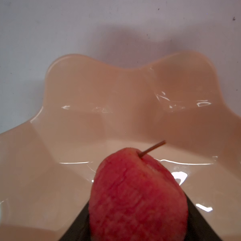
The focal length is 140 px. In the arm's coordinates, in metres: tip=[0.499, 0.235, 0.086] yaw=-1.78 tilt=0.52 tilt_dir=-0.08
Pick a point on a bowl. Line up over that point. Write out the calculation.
Bowl: pixel (80, 129)
Where the gripper would land: (135, 196)
Gap right in the picture ≈ -0.057 m
Gap up in the picture ≈ 0.043 m
Picture right, in the arm's axes = (cos(yaw), sin(yaw)) = (cos(-1.78), sin(-1.78)) = (-0.208, -0.978)
Picture up, in the arm's axes = (-sin(yaw), cos(yaw)) = (0.978, -0.208)
Move = gap right × picture right + gap up × picture up = -0.057 × (-0.208, -0.978) + 0.043 × (0.978, -0.208) = (0.054, 0.047) m
New position = tip + move = (0.499, 0.235) + (0.054, 0.047) = (0.553, 0.282) m
Distance to move = √(0.054² + 0.047²) = 0.072 m
Lined up already (within 0.02 m)? 0.072 ≥ 0.02, so no
